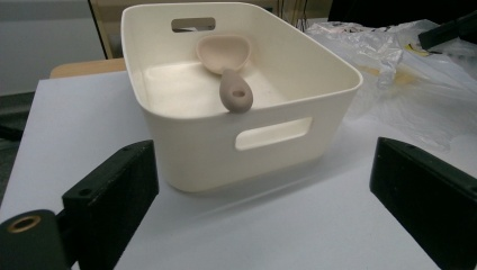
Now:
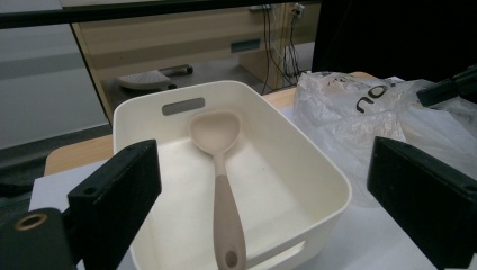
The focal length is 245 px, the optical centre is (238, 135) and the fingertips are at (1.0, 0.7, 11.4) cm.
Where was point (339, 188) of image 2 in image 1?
[348, 76]
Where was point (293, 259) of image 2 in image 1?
[296, 143]
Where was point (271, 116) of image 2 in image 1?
[283, 32]
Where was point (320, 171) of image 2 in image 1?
[329, 73]
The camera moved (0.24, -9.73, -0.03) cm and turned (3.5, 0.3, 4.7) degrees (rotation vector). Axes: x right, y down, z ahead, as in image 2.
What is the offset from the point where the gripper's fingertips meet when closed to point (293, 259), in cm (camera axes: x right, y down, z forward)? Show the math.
In image 1: (296, 143)
Lens distortion: small
Without the rotation = (296, 143) rotated by (-3.5, -0.3, -4.7) degrees = (296, 153)
Shift in y = 153 - 259 = -106 px
Pixels from centre = 153 - 135 = 18 px
Depth = (focal length * move down - pixels from centre * move ahead) / shift = (245 * (-9.73) - 18 * (-0.03)) / (-106) = (-2383.85 - (-0.54)) / (-106) = -2383.31 / (-106) = 22.5 cm
Right of the camera = (x - centre x) * depth / focal length = (293 - 238) * 22.5 / 245 = 5.1 cm
Down from the camera = (y - centre y) * depth / focal length = (259 - 135) * 22.5 / 245 = 11.4 cm
Offset = (right, down, depth) - fingertips = (5.1, 11.4, 22.5) - (1.0, 0.7, 11.4) = (4.1, 10.7, 11.1) cm
Would the fingertips close on that exact spot? no
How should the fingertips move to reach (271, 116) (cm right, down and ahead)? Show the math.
In image 1: (283, 32)
Lens distortion: small
Without the rotation = (283, 32) rotated by (-3.5, -0.3, -4.7) degrees = (273, 46)
Shift in y = 46 - 116 = -70 px
Pixels from centre = 46 - 135 = -89 px
Depth = (focal length * move down - pixels from centre * move ahead) / shift = (245 * (-9.73) - (-89) * (-0.03)) / (-70) = (-2383.85 - 2.67) / (-70) = -2386.52 / (-70) = 34.1 cm
Right of the camera = (x - centre x) * depth / focal length = (271 - 238) * 34.1 / 245 = 4.6 cm
Down from the camera = (y - centre y) * depth / focal length = (116 - 135) * 34.1 / 245 = -2.6 cm
Offset = (right, down, depth) - fingertips = (4.6, -2.6, 34.1) - (1.0, 0.7, 11.4) = (3.6, -3.3, 22.7) cm
Would the fingertips close on that exact spot? no
